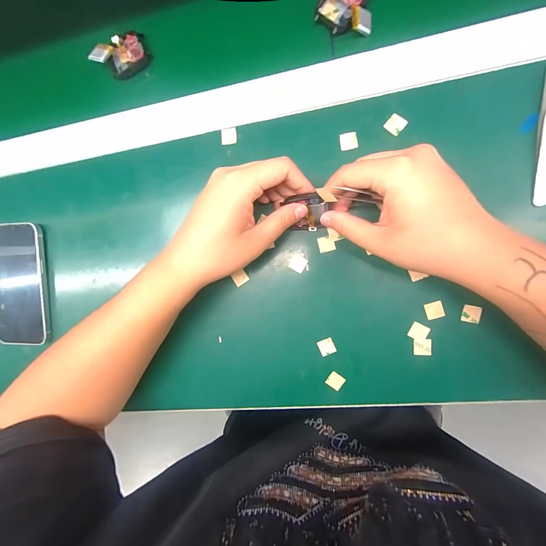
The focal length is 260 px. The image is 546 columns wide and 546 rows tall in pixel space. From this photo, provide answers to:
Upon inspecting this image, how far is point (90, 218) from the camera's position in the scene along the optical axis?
0.30 m

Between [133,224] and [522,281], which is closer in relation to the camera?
[522,281]

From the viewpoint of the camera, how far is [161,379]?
0.29 m

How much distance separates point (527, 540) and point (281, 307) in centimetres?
21.9

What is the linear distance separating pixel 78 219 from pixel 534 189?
0.46m

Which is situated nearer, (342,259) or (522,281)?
(522,281)

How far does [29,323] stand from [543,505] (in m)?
0.51

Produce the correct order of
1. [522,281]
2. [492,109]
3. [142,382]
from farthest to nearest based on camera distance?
[142,382] → [492,109] → [522,281]

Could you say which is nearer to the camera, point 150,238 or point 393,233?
point 393,233

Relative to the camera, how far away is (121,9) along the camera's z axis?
1438mm

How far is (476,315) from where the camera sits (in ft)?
0.80

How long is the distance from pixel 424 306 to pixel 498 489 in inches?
5.51

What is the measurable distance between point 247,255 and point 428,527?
0.21 meters

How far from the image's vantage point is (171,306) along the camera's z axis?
0.22 m

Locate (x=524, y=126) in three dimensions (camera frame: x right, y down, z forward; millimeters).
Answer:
(218, -127, 228)

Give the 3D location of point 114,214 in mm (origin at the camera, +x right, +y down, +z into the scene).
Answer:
(-180, -66, 299)

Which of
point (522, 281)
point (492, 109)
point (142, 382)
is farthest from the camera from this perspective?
point (142, 382)

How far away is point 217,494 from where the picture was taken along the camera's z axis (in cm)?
18.4

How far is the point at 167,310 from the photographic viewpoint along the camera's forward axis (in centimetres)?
22.4

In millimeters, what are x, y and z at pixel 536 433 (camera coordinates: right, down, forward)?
(636, 387, 635)

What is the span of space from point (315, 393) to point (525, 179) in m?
0.28

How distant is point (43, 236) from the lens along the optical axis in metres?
0.31

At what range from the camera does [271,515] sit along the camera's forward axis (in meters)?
0.18
